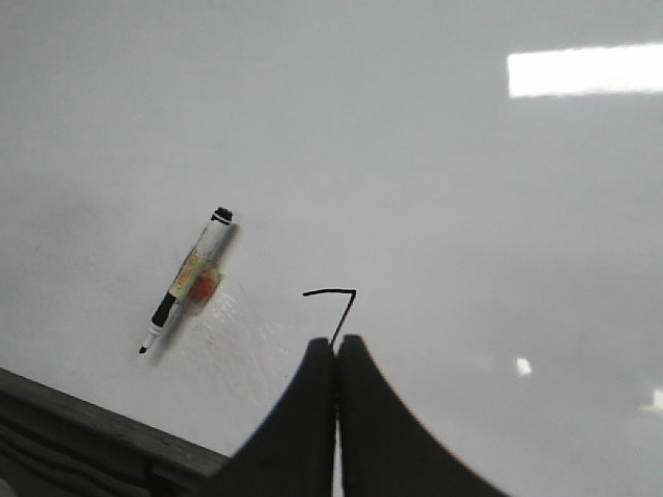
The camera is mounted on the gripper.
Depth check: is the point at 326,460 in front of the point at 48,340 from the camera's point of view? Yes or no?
yes
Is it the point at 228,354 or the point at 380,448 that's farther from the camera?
the point at 228,354
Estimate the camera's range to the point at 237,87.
0.451 metres
